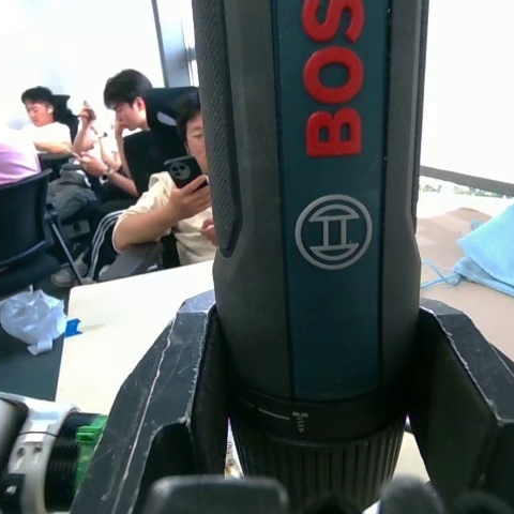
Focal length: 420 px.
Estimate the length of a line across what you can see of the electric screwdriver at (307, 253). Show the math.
Real size ~ 3.2 cm
Edges: (218, 253), (417, 253)
Size in pixels = 417 - 218 = 199 px
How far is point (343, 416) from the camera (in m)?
0.073
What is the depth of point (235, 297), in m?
0.070
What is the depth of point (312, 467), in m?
0.077
